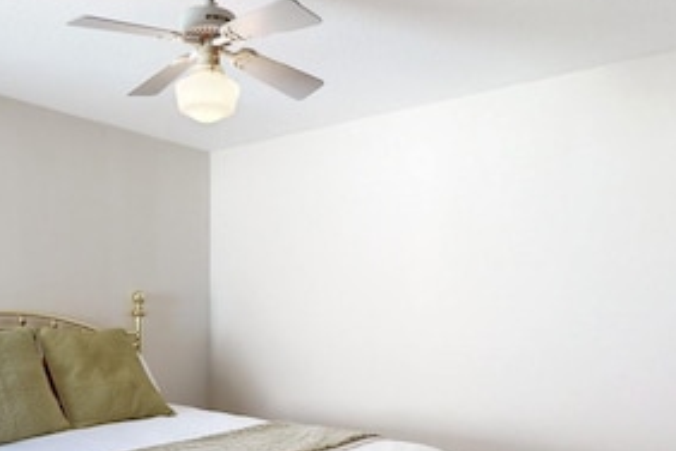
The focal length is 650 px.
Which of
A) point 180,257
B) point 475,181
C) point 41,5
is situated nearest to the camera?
point 41,5

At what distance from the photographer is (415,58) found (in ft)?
10.7

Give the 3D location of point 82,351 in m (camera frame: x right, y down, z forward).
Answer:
(-1.32, 0.64, 3.10)

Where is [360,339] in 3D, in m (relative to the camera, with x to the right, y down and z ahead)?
(0.11, 0.71, 4.01)

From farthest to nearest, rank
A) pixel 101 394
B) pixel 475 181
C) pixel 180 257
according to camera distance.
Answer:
pixel 180 257 > pixel 475 181 > pixel 101 394

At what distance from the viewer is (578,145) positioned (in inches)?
138

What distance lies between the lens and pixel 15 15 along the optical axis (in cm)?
252

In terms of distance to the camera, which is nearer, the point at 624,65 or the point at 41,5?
the point at 41,5

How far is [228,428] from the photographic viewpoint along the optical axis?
2.97 meters

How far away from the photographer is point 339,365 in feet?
13.3

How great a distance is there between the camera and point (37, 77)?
3.17m

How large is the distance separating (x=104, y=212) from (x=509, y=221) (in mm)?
2343

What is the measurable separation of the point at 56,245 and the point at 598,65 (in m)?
2.95

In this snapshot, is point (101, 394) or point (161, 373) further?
point (161, 373)

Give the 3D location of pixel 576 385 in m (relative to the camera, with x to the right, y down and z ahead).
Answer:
(1.13, 0.81, 3.39)

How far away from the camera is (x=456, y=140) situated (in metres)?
3.84

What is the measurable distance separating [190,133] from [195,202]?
56 centimetres

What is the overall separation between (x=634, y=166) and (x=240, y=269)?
7.86 feet

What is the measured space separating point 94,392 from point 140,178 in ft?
5.49

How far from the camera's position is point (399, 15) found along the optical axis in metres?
2.81

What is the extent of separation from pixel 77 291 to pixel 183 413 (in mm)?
1044

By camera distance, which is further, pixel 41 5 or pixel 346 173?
pixel 346 173

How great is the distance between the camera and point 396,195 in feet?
13.1
